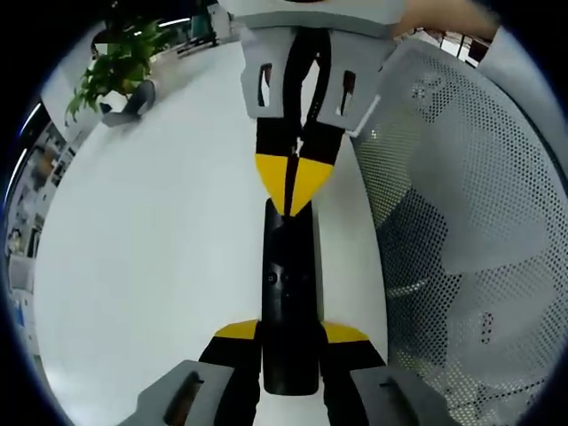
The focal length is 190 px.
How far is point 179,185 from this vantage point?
0.18 meters

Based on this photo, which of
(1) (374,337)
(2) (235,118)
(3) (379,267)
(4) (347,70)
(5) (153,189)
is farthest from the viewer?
(2) (235,118)

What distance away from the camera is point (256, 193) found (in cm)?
17.2

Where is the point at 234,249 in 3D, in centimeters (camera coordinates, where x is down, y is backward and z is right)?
(1.8, -14.9, -4.9)

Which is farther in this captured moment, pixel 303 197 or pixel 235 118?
pixel 235 118

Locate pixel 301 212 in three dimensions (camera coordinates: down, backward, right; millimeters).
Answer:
(-11, -135, 5)

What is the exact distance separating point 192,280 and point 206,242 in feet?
0.12

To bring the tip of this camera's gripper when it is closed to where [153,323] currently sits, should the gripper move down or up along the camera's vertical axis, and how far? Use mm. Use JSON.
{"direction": "down", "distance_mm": 38}

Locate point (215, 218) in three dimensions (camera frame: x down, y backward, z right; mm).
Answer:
(-9, -162, -73)

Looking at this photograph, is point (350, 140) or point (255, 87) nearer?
point (255, 87)

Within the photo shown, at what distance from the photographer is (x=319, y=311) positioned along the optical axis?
127 millimetres

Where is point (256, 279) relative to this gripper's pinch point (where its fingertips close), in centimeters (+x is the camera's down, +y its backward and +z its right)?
(-1.1, -1.5, -2.7)

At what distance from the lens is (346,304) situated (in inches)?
5.06

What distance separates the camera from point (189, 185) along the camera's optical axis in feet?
0.59

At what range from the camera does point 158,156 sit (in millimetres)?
210

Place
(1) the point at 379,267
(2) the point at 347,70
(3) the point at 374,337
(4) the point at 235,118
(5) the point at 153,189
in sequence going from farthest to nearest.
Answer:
(4) the point at 235,118
(5) the point at 153,189
(1) the point at 379,267
(3) the point at 374,337
(2) the point at 347,70

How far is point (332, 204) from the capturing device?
164 millimetres

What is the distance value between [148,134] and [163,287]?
30.4 cm

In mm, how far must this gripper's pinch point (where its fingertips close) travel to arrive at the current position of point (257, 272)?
35

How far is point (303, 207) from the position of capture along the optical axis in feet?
0.45

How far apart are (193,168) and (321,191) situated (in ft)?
0.49

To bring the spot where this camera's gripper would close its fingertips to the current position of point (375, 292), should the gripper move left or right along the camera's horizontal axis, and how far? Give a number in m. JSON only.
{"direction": "right", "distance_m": 0.066}

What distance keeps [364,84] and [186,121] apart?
11.78 inches

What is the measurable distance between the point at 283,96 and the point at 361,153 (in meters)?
0.14

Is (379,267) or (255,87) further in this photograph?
(379,267)

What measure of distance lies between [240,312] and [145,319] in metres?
0.10

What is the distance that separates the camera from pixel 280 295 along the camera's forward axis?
0.371ft
